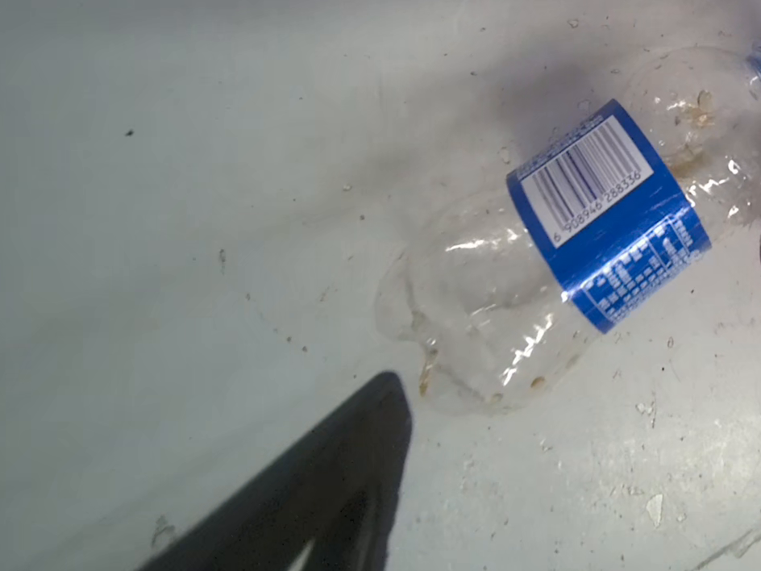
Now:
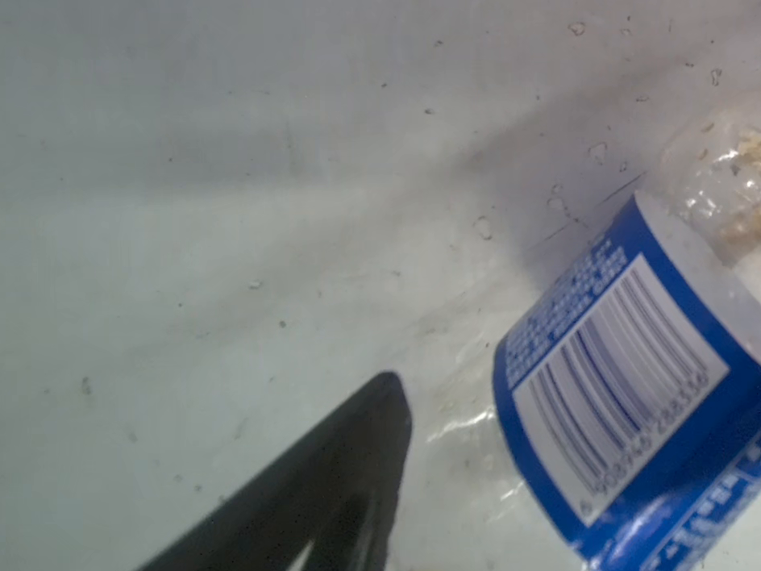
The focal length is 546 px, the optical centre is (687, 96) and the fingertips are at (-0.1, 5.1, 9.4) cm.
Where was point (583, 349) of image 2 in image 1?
[570, 161]
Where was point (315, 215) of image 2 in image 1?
[392, 141]
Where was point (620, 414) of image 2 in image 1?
[588, 191]
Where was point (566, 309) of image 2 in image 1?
[560, 144]
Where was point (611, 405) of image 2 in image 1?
[581, 187]
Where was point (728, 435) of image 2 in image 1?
[644, 214]
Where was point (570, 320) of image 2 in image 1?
[562, 147]
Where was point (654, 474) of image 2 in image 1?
[599, 225]
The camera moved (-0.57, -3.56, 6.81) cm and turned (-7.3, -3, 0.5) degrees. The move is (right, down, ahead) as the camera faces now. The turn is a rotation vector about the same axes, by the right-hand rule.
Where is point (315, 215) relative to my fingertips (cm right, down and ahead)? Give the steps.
In image 1: (392, 141)
Lens distortion: small
Corrected for the turn = (392, 141) rotated by (7.3, 3, -0.5) degrees = (429, 73)
Parallax in y = 73 - 215 = -142 px
Pixels from centre = 73 - 96 = -23 px
Depth = (focal length * move down - pixels from centre * move ahead) / parallax = (546 * (-3.56) - (-23) * 6.81) / (-142) = (-1943.76 - (-156.63)) / (-142) = -1787.13 / (-142) = 12.6 cm
Right of the camera = (x - centre x) * depth / focal length = (315 - 687) * 12.6 / 546 = -8.6 cm
Down from the camera = (y - centre y) * depth / focal length = (215 - 96) * 12.6 / 546 = 2.7 cm
Offset = (right, down, depth) - fingertips = (-8.6, 2.7, 12.6) - (-0.1, 5.1, 9.4) = (-8.5, -2.4, 3.2) cm
Between the fingers? no
